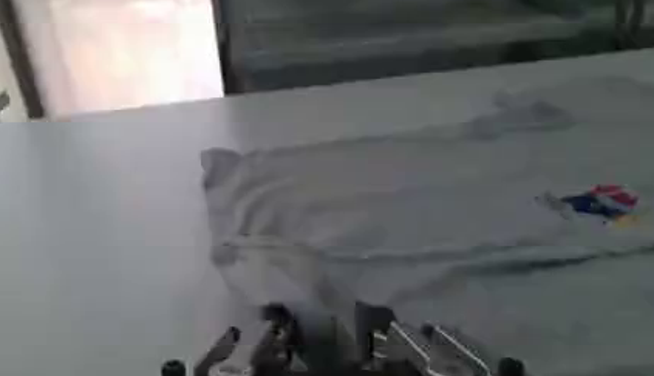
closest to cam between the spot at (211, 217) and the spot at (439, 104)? The spot at (211, 217), it seems.
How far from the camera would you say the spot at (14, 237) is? Roughly 390 millimetres from the viewpoint.
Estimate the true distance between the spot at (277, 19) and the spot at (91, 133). roughly 1055 millimetres
